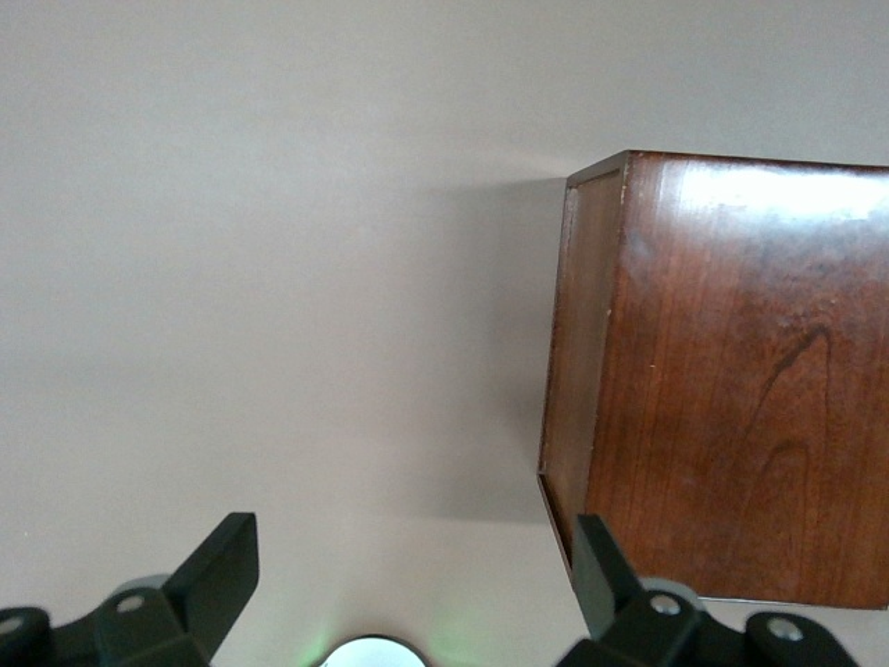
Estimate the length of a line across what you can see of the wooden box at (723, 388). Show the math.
True size ≈ 33.9 cm
Edge pixels: (709, 595), (740, 158)
Size in pixels = √((740 − 709)² + (595 − 158)²) = 438 px
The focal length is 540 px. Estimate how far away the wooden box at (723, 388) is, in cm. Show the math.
Depth = focal length × true size ÷ size in pixels = 540 × 33.9 ÷ 438 = 41.8 cm
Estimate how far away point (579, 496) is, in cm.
43.8
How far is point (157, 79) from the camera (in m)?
0.563
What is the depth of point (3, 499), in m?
0.659
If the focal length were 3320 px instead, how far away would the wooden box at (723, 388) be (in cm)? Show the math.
Depth = focal length × true size ÷ size in pixels = 3320 × 33.9 ÷ 438 = 257.0 cm
